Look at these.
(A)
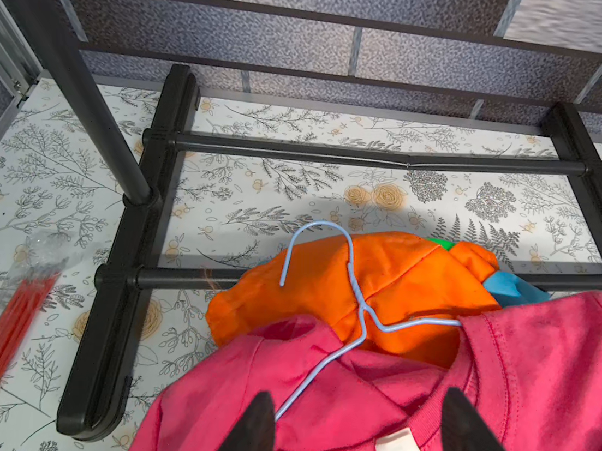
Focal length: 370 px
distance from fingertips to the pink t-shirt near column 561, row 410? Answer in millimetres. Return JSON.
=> {"value_mm": 211}
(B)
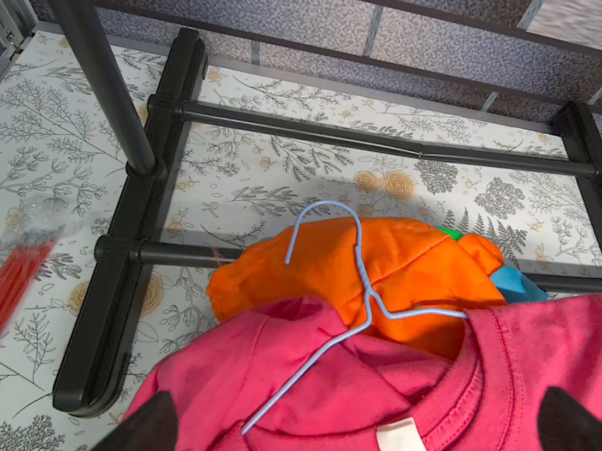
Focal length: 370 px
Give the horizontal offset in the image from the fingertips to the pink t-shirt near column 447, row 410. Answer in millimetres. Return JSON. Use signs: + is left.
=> {"left_mm": -57}
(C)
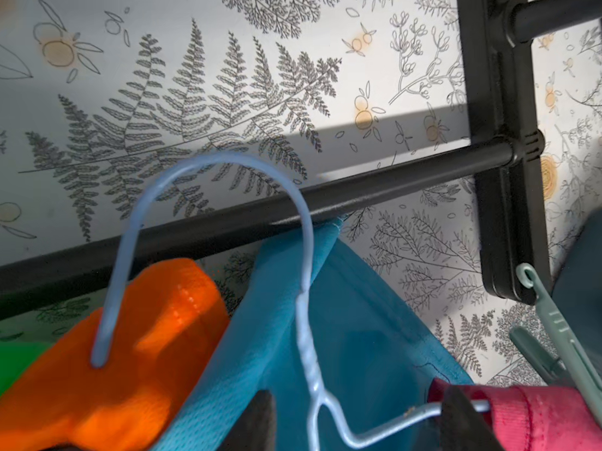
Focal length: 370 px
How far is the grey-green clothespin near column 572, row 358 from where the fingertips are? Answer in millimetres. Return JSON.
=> {"value_mm": 135}
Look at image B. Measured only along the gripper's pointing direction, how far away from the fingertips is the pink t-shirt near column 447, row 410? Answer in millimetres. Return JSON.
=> {"value_mm": 83}
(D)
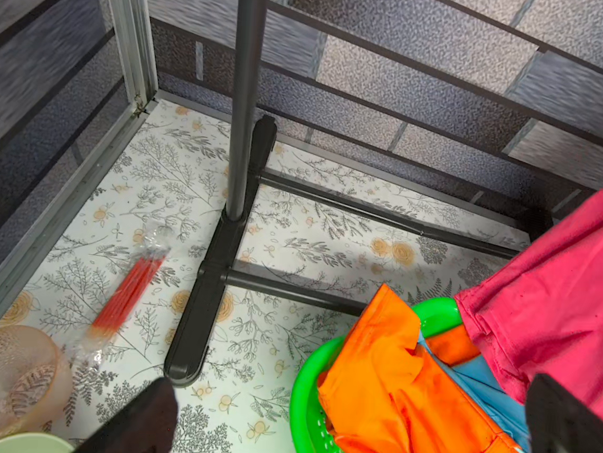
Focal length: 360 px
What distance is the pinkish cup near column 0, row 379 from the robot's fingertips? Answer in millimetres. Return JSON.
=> {"value_mm": 377}
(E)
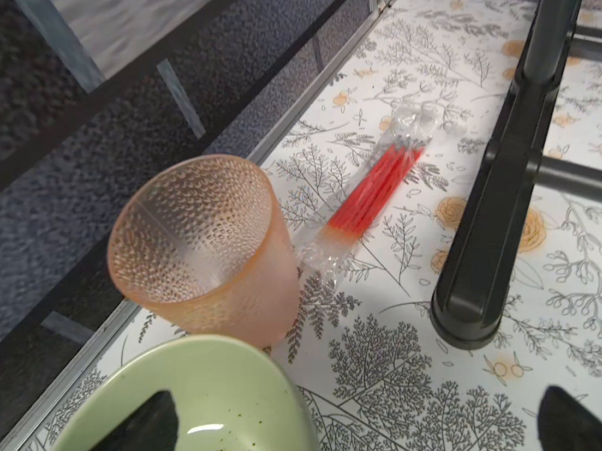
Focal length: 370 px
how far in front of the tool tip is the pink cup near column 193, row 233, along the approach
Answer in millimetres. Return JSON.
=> {"value_mm": 118}
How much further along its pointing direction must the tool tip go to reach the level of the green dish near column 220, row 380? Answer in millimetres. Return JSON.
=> {"value_mm": 64}
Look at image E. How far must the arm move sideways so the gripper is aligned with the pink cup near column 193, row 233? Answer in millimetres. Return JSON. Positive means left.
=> {"left_mm": 92}
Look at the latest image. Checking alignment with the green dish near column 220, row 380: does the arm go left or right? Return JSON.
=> {"value": "left"}
